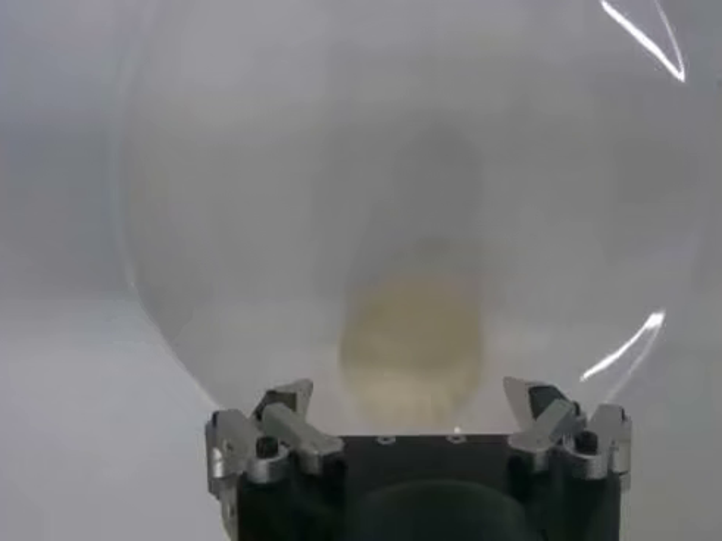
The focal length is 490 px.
Check: the point at (385, 88) nearer than 200 millimetres to camera? Answer yes or no.
No
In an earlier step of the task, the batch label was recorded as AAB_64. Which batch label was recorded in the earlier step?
The batch label recorded in the earlier step was AAB_64.
Check whether the distance from the camera to the spot at (412, 337) exceeds 140 millimetres. Answer yes or no.
Yes
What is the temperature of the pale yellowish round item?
The temperature of the item cannot be determined from the photo.
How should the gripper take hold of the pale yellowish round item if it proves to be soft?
The gripper should close slowly around its sides and apply only light pressure.
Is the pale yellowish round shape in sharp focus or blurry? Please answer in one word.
Blurry
Give me the depth of the point at (338, 181).
263 millimetres
